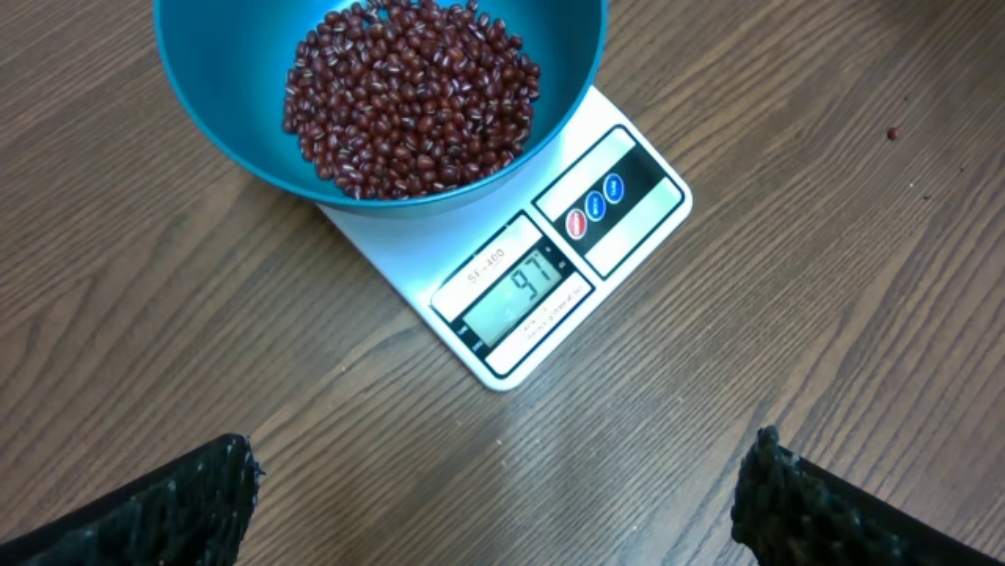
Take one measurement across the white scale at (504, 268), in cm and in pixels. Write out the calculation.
Physical size: about 15.1 cm
Opposite edges: (411, 304), (620, 111)
Size in the image = sqrt((620 - 411)^2 + (304 - 111)^2) = 284 px
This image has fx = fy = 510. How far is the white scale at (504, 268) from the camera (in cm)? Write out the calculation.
Distance from the camera = focal length * physical size / size in the image = 510 * 15.1 / 284 = 27.1 cm
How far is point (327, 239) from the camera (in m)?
0.272
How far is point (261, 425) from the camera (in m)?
0.252
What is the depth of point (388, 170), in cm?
23.3
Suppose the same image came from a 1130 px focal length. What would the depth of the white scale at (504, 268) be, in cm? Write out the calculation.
Distance from the camera = focal length * physical size / size in the image = 1130 * 15.1 / 284 = 60.1 cm
